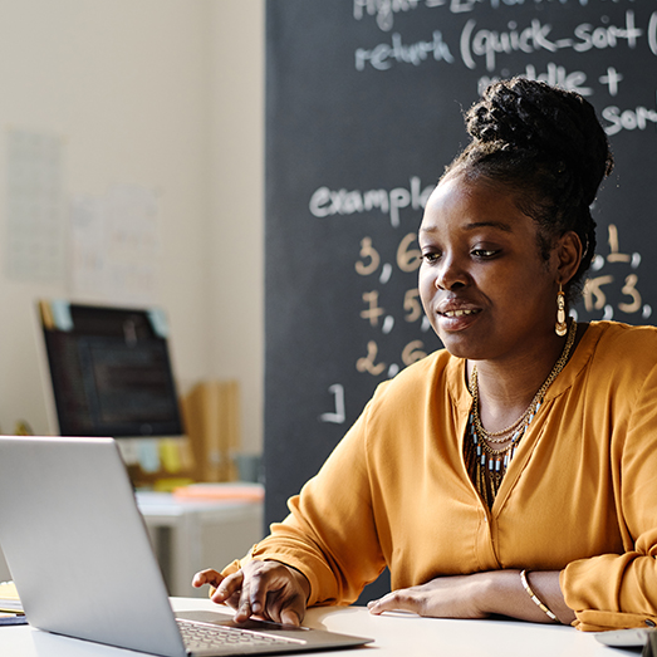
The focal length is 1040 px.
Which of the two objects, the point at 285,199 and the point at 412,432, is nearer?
the point at 412,432

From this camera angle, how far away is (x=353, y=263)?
7.44 ft

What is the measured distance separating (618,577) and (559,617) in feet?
0.29

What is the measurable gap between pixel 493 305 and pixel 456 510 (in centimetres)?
29

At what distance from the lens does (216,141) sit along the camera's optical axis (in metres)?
3.91

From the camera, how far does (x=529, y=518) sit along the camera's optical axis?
1.39m

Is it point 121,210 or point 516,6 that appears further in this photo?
point 121,210

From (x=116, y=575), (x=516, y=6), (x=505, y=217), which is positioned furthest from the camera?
(x=516, y=6)

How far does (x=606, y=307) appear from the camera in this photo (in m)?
2.03

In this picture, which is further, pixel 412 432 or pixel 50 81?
pixel 50 81

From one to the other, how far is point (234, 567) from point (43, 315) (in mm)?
1827

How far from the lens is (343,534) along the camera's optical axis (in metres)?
1.54

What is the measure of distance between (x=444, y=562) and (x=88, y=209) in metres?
2.32

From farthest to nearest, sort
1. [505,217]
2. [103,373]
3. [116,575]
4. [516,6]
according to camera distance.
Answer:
[103,373] → [516,6] → [505,217] → [116,575]

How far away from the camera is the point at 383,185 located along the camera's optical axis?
7.34 ft

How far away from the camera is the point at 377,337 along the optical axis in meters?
2.24

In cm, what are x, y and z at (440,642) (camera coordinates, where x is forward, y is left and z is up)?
(109, -12, -33)

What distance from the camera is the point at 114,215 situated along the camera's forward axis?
3.54 metres

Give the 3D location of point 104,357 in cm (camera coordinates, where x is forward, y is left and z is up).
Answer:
(313, 67, -9)

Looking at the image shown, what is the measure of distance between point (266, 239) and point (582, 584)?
131 cm

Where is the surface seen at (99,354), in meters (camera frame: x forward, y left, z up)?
(3.12, 0.68, -0.08)

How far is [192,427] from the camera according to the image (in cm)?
355

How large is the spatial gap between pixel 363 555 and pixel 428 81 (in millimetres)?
1080
